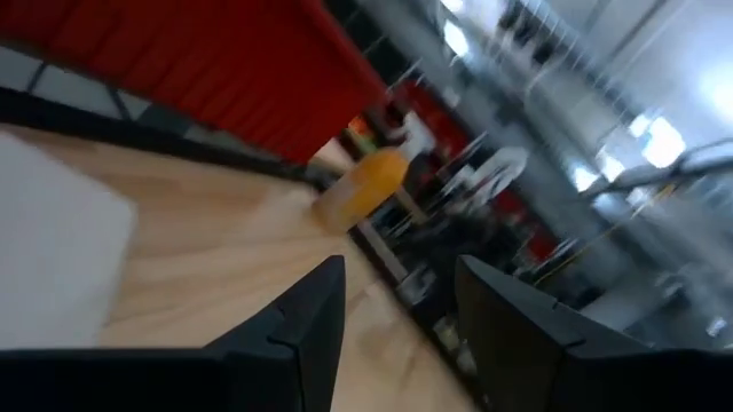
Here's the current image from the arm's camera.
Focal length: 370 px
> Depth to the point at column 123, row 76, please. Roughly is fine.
35 cm
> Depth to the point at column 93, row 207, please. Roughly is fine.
24 cm
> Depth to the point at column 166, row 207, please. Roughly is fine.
36 cm
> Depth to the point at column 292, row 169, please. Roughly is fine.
73 cm
